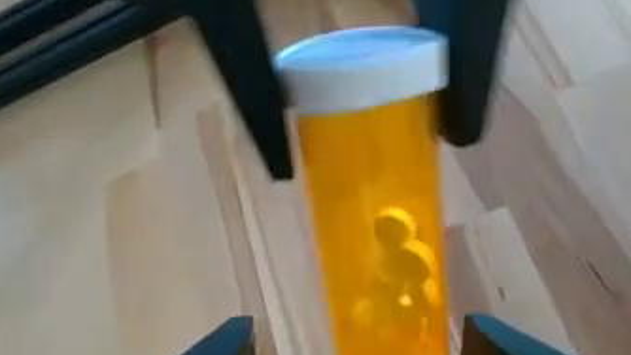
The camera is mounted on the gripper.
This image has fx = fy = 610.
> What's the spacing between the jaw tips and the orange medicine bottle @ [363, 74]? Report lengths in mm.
47 millimeters
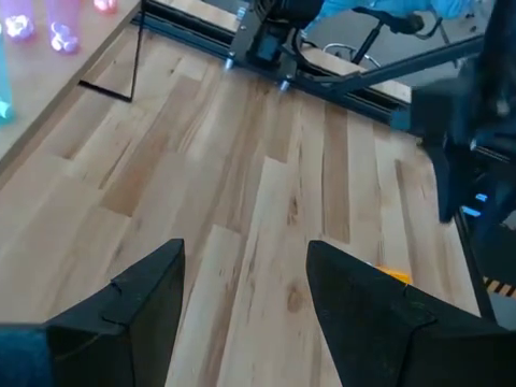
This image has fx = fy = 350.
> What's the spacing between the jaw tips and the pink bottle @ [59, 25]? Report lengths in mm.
263 millimeters
